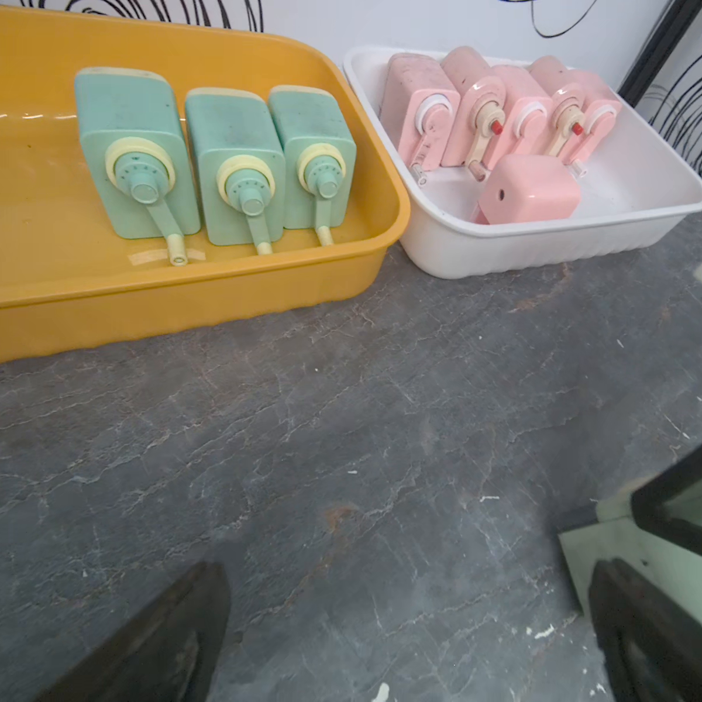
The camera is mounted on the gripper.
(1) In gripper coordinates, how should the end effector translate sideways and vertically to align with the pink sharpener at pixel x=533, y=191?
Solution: 0.101 metres right, then 0.056 metres up
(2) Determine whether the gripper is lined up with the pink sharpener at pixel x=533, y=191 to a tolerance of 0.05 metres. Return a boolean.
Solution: false
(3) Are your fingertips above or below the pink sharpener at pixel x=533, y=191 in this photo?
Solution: below
